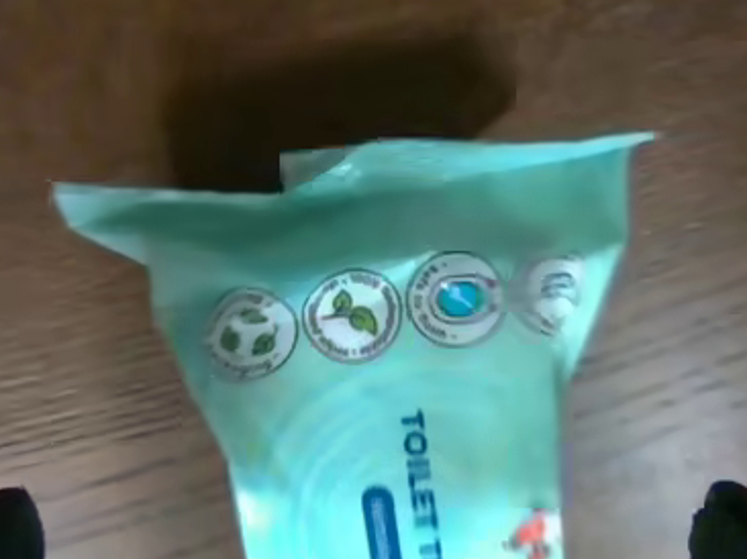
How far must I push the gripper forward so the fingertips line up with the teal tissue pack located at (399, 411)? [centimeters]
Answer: 1.0
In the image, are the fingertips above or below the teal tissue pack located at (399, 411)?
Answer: below
